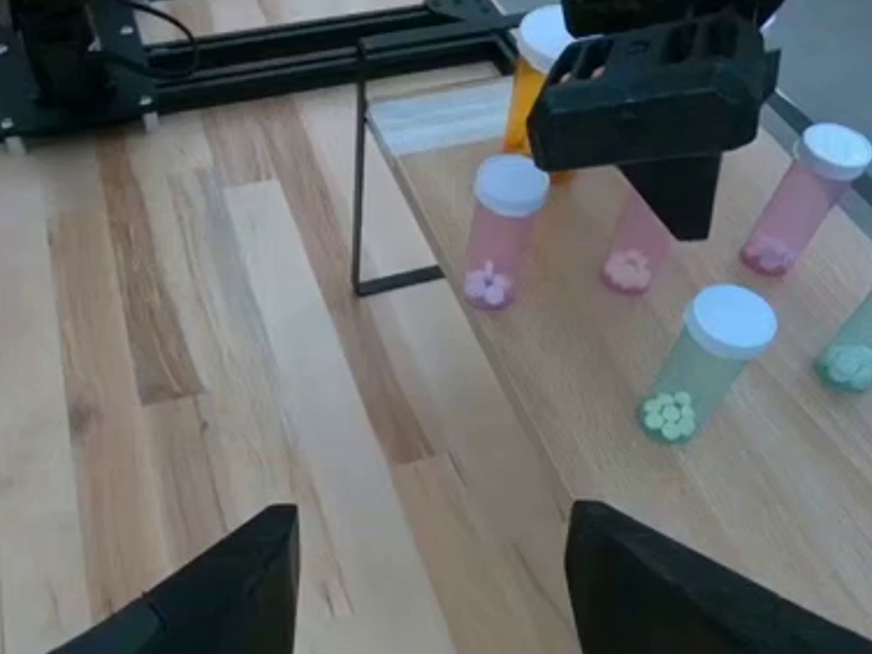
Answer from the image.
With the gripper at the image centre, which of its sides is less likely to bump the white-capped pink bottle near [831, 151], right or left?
left
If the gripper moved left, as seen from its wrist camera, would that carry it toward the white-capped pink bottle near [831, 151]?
no
